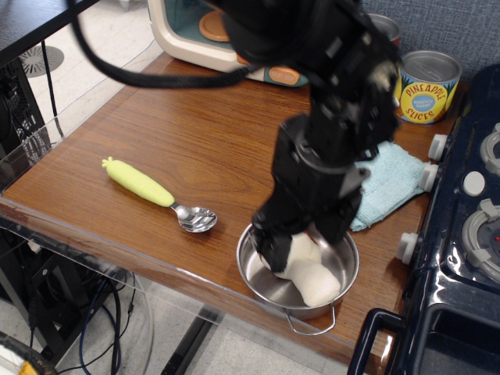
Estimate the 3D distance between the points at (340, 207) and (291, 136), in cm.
8.2
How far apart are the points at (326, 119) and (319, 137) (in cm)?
1.5
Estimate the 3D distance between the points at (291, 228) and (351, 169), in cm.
6.9
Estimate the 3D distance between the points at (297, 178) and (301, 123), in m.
0.036
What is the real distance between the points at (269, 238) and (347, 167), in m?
0.076
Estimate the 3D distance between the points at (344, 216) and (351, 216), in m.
0.006
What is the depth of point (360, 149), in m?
0.275
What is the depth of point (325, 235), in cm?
38.9
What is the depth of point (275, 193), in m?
0.328
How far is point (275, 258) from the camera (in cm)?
33.3
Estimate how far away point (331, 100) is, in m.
0.274
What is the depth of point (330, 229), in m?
0.379
